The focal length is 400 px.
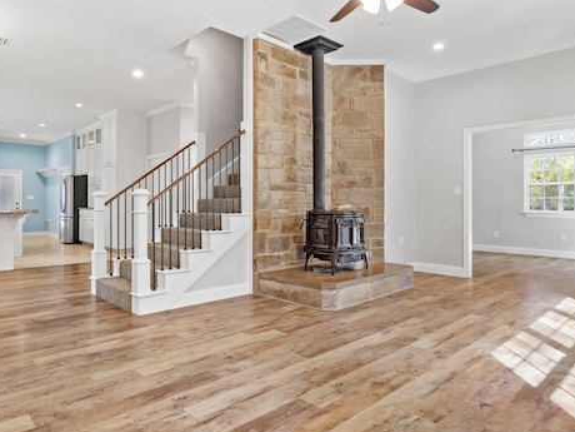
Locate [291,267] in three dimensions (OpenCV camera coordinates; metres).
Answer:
(0.05, 0.62, 4.88)

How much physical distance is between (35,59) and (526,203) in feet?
30.5

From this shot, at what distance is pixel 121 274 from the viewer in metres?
4.60

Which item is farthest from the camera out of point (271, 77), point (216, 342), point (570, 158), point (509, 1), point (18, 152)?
point (18, 152)

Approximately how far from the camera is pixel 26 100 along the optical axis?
24.4 ft

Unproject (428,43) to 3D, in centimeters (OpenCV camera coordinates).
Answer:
(173, -214, 486)

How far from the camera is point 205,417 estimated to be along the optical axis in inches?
78.1

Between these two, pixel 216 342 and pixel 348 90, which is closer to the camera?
pixel 216 342

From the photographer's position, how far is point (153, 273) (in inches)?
167

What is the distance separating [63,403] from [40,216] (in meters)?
12.2

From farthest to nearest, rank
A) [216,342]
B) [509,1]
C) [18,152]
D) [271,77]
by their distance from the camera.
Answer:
[18,152], [271,77], [509,1], [216,342]

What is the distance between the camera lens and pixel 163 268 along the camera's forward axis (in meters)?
4.14

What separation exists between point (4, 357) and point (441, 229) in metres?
5.50

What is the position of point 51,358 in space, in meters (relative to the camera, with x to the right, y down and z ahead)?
(-1.60, 0.96, 2.68)

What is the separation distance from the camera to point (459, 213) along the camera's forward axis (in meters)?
5.90

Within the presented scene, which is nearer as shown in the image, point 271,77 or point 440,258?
point 271,77

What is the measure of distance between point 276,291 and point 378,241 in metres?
1.93

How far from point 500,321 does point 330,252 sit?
1.72 metres

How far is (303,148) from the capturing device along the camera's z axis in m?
5.05

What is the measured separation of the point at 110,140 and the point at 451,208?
7.08 metres

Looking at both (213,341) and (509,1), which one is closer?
(213,341)

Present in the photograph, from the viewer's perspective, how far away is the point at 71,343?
298 centimetres

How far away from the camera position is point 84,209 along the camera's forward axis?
953 cm
